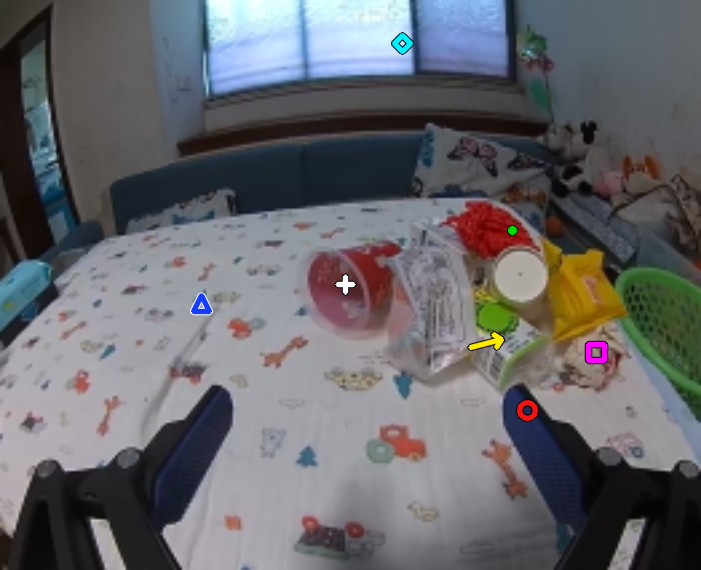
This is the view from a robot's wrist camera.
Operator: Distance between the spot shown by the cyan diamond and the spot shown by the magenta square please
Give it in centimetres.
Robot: Around 215.7 cm
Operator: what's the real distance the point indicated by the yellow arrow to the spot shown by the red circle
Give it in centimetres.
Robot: Around 18.3 cm
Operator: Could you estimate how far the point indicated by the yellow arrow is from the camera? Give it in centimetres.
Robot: Around 25.4 cm
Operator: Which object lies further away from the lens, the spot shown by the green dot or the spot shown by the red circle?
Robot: The spot shown by the green dot
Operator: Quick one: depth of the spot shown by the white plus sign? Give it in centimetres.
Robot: Around 33.5 cm
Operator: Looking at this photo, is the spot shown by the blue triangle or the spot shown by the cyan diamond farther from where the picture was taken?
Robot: The spot shown by the cyan diamond
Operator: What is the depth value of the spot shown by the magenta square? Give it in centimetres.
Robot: Around 23.5 cm
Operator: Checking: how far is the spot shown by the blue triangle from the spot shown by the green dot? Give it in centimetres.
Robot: Around 38.6 cm
